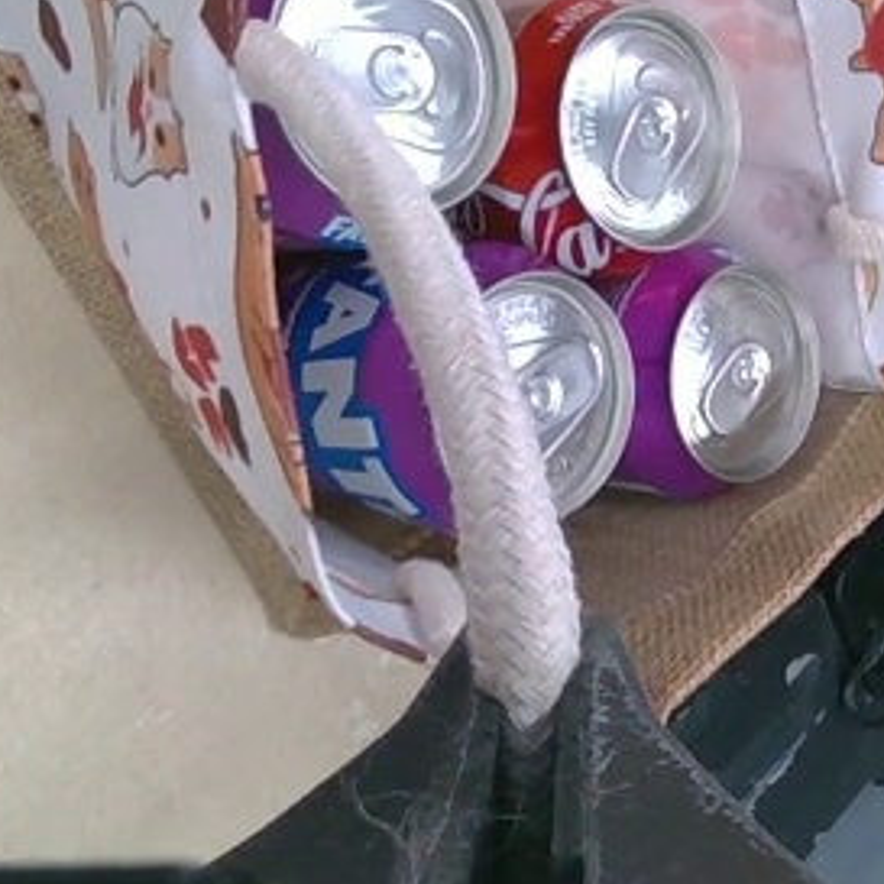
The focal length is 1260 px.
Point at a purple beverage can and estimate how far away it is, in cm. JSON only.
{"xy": [723, 348], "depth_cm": 30.5}
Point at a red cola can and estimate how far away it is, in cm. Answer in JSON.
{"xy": [623, 153], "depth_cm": 27.5}
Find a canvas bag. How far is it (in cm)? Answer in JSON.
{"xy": [688, 581], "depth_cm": 28.4}
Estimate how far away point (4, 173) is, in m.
0.30
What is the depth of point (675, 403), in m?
0.29
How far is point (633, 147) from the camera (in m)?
0.28
